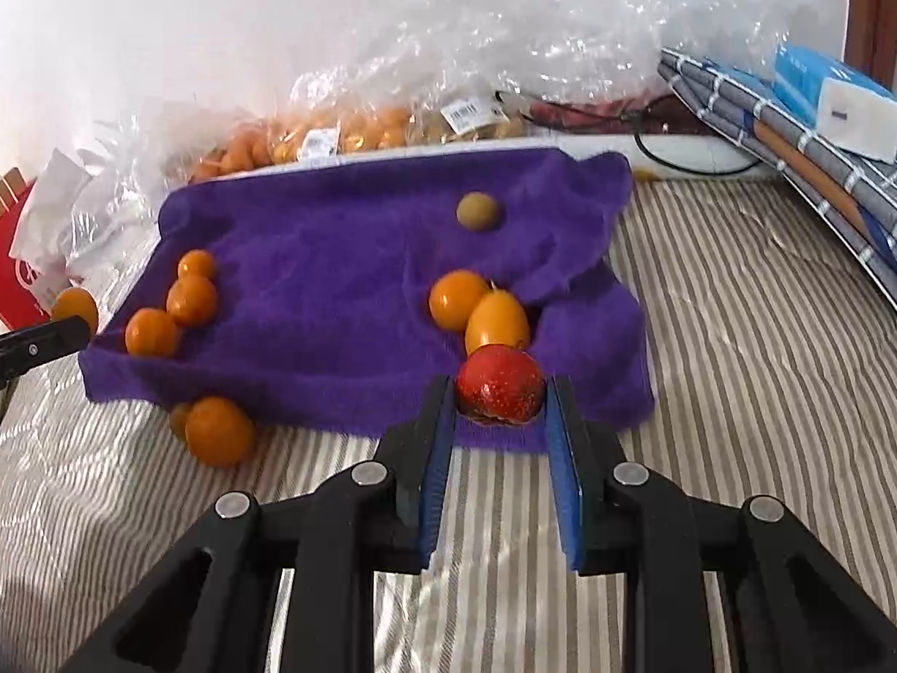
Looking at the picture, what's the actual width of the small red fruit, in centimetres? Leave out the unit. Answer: 2.3
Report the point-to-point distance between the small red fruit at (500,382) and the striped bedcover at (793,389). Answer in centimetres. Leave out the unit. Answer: 17.6
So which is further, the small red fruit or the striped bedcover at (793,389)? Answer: striped bedcover
